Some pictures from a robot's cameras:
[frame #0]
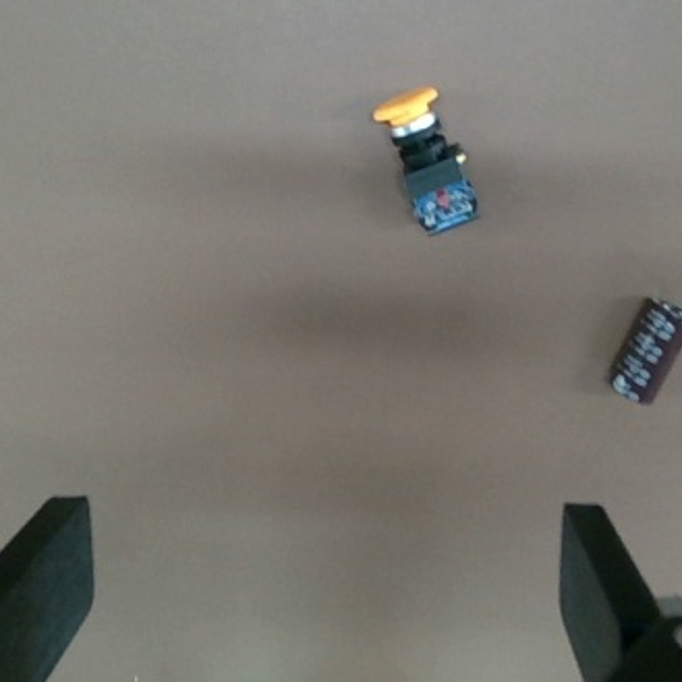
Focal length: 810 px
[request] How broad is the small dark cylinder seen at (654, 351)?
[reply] approx. 3.2 centimetres
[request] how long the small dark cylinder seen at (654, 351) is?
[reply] approx. 6.4 centimetres
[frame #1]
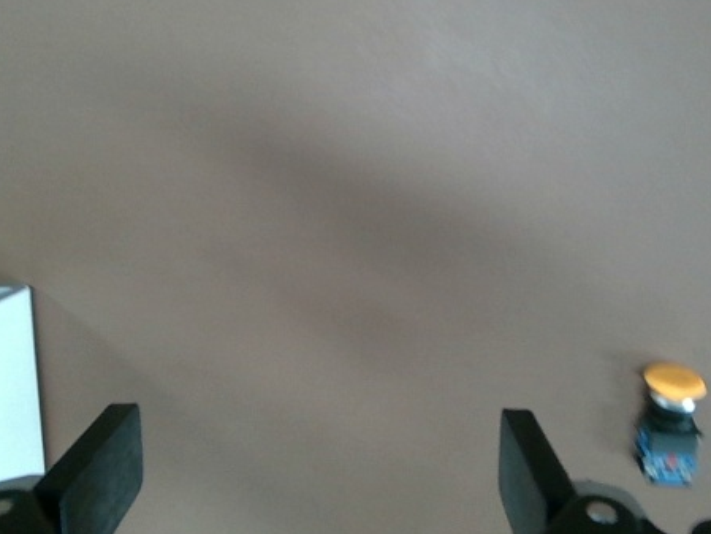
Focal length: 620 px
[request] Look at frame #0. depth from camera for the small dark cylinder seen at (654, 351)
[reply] approx. 49.0 centimetres
